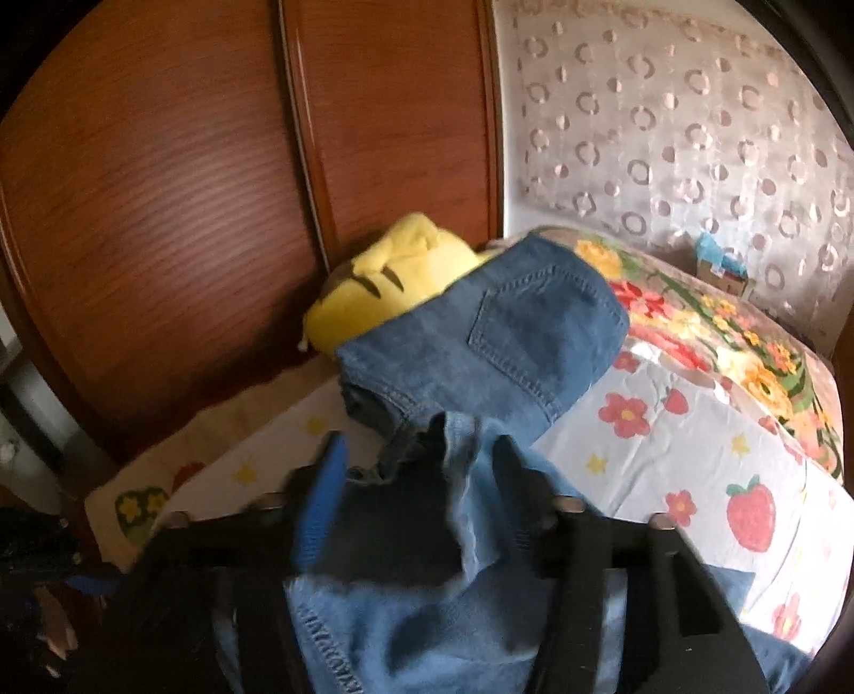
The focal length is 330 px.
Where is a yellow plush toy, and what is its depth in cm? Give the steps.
Position in the image: (410, 266)
Edge pixels: (305, 338), (452, 233)
Apparent size = √((452 − 305)² + (338 − 233)²) = 181 px
Real size ≈ 36.5 cm
Distance from the camera = focal length × real size ÷ apparent size = 330 × 36.5 ÷ 181 = 66.5 cm
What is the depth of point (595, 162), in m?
1.438
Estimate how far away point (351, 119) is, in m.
0.609
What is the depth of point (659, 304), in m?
0.829
